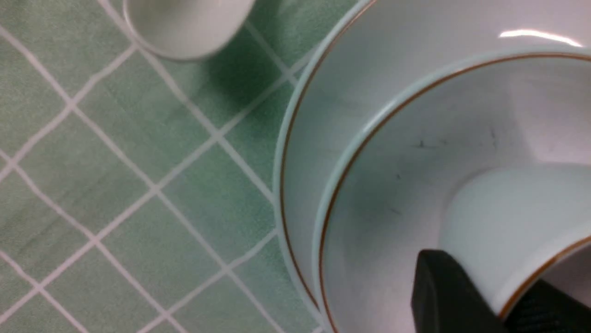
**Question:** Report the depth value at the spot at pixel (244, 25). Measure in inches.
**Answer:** 6 in

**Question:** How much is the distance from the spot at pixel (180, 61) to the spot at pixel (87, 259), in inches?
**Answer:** 4 in

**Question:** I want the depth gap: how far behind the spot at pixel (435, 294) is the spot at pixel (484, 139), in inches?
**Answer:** 3 in

